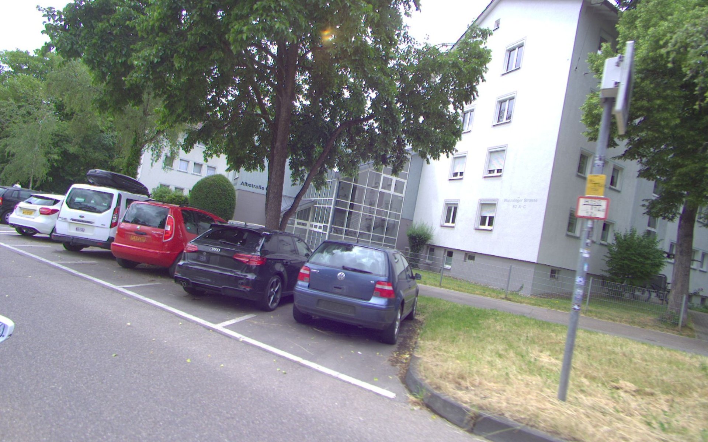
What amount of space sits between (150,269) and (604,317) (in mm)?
13754

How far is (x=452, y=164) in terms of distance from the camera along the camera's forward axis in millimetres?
21388

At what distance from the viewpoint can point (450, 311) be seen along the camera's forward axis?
862cm

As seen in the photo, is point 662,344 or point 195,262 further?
point 662,344

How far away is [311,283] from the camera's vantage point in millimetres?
5421

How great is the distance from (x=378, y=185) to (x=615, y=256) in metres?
15.3

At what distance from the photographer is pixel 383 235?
22962 millimetres

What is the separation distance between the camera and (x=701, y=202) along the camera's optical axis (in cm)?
1016

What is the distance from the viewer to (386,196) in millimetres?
25689

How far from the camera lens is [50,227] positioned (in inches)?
431

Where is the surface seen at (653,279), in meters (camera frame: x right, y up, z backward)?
(12.65, -1.97, -15.47)

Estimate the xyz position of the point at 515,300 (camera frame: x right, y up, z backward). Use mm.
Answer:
(5928, -2461, -13472)

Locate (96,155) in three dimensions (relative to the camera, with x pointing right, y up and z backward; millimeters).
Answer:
(-27462, 7695, -38531)

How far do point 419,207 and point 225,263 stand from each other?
1880 cm

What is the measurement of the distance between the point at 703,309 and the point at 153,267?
2459 centimetres

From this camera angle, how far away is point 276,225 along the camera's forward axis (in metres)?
12.0

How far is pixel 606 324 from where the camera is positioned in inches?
423

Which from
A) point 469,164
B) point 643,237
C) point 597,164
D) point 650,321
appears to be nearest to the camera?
point 597,164

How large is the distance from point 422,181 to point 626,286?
477 inches

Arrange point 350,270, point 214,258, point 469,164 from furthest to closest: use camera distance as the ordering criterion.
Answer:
point 469,164 > point 214,258 > point 350,270

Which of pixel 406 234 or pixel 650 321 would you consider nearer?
pixel 650 321

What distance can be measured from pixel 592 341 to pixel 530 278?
8837 millimetres

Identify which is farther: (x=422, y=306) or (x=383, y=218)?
(x=383, y=218)
